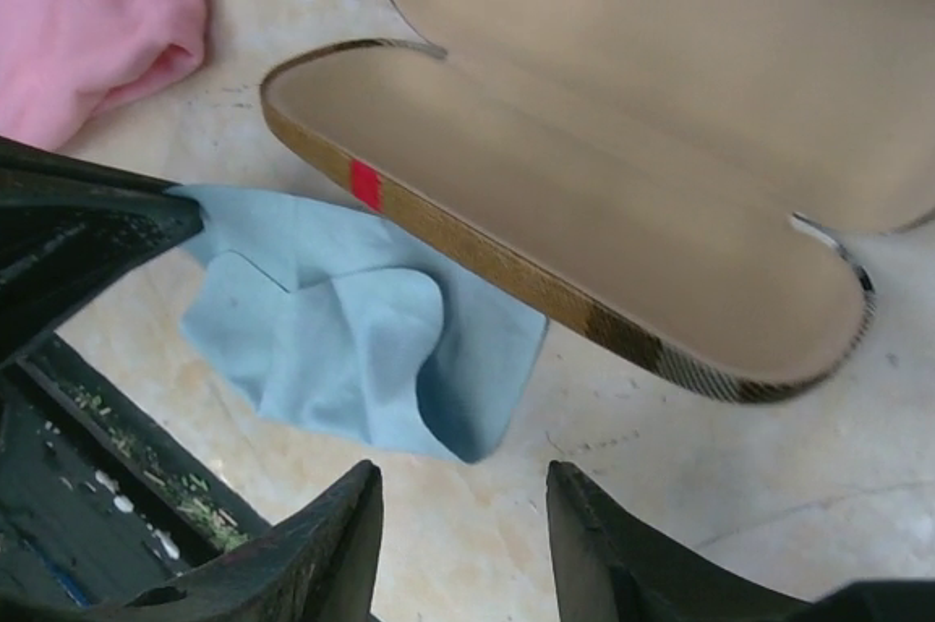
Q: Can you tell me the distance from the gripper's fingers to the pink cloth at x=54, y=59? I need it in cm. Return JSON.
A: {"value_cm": 24.5}
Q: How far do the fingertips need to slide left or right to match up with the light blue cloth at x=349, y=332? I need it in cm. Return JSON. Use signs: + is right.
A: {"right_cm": -4.3}
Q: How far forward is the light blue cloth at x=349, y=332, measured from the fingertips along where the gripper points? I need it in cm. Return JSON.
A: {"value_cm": 7.5}
